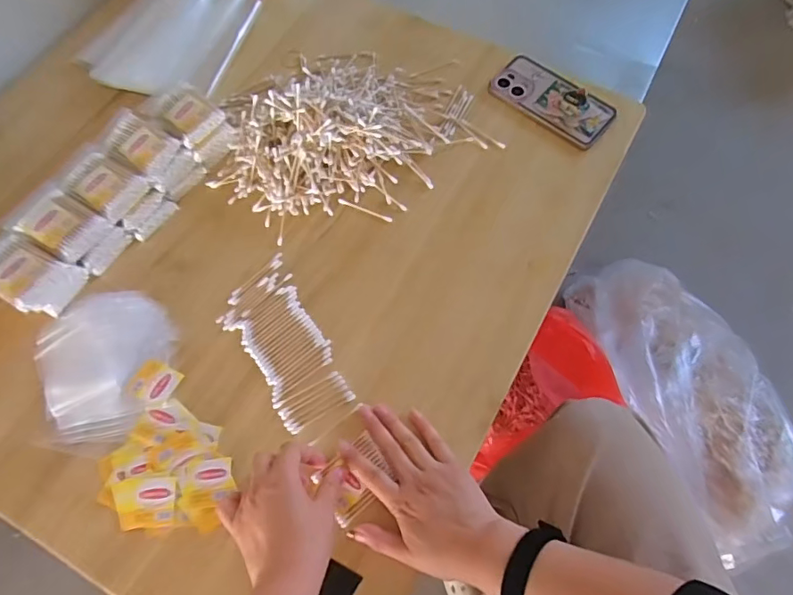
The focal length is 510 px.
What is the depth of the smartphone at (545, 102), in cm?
68.2
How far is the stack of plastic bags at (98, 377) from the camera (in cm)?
54.2
